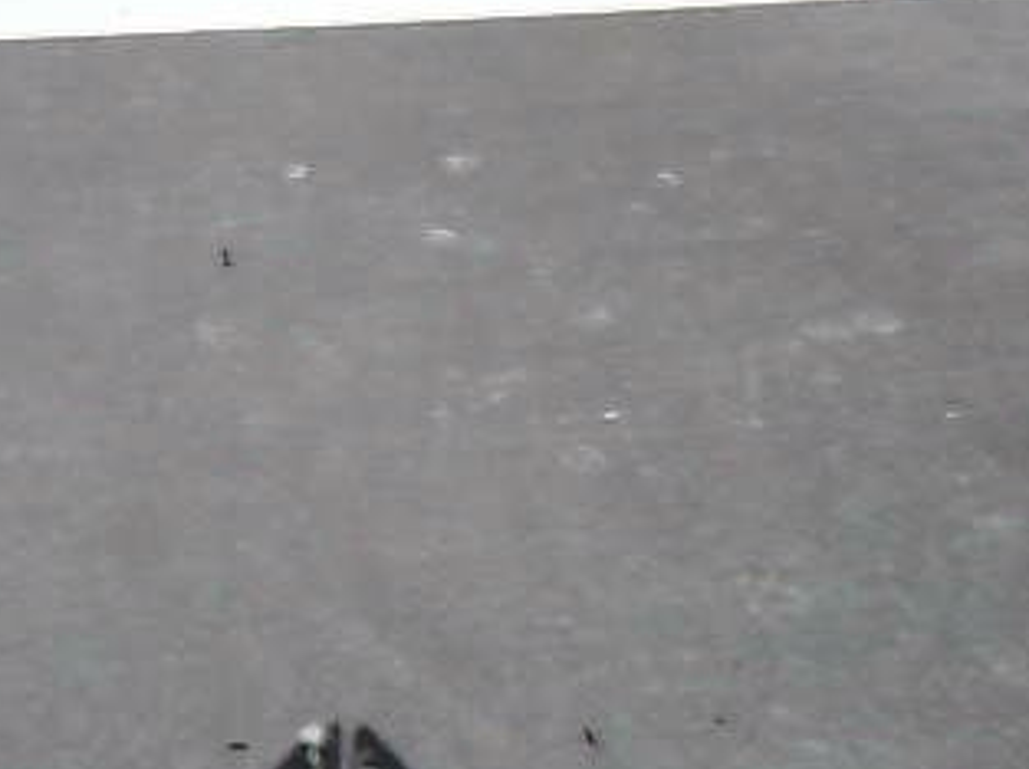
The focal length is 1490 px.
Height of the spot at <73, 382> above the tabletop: 0.0 centimetres
